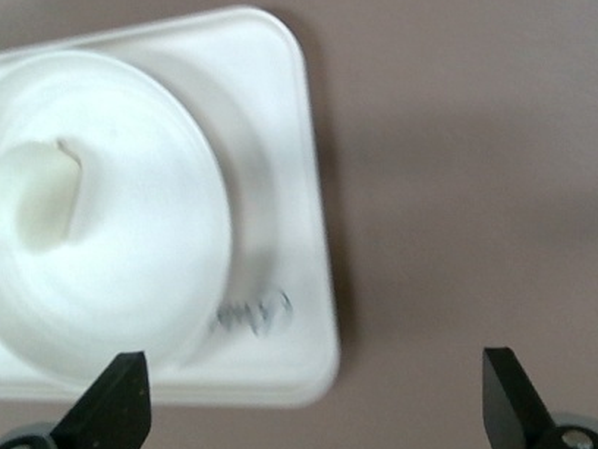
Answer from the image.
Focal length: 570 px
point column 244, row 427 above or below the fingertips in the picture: below
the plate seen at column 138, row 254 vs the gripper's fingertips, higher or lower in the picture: higher
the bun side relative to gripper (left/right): left
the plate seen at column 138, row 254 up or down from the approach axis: down
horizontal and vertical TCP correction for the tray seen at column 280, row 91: 0.03 metres to the left, then 0.08 metres up
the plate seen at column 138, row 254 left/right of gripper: left
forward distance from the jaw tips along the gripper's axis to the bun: 0.18 metres
